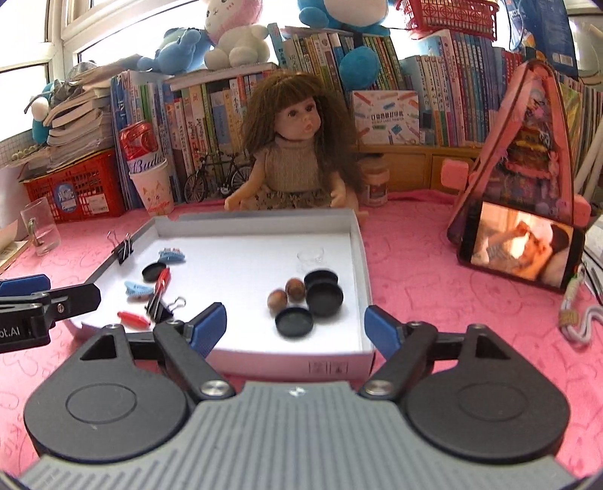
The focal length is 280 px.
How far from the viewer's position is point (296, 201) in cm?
43.0

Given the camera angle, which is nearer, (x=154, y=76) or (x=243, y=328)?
(x=243, y=328)

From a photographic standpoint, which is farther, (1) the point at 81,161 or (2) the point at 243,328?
(1) the point at 81,161

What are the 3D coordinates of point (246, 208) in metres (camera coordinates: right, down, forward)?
(-0.078, -0.048, 0.414)

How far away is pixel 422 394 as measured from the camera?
0.051 meters

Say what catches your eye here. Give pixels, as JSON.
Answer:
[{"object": "small clear glass dish", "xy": [311, 257]}]

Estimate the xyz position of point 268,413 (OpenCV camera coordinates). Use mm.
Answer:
(-6, 35, 48)

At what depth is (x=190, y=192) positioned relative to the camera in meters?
0.530

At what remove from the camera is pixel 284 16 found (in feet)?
1.502

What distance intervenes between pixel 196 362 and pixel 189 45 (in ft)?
1.922

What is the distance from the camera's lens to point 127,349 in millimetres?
65

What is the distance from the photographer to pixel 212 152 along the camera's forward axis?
1.695 feet

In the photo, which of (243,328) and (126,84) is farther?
(126,84)

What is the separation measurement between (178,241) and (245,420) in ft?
1.245

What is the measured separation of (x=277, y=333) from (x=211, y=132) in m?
0.426

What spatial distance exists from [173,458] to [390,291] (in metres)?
0.262

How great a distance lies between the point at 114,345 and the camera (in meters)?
0.074

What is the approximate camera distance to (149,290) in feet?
0.898
